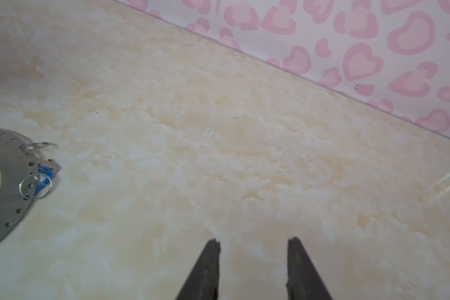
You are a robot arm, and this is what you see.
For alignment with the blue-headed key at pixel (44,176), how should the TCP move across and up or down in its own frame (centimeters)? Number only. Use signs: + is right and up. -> -21.2, -7.2
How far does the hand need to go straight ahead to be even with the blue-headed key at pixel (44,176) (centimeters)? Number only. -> 12.7
